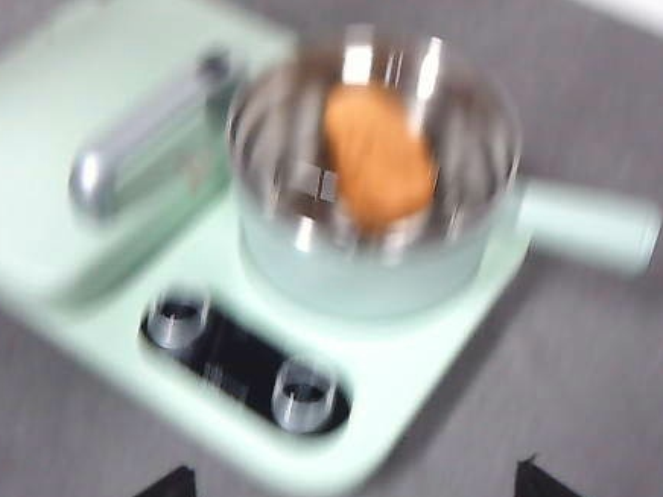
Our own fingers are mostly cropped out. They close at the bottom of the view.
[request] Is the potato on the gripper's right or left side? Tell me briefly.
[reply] I'm going with right.
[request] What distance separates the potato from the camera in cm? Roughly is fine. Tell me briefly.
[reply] The depth is 37cm.
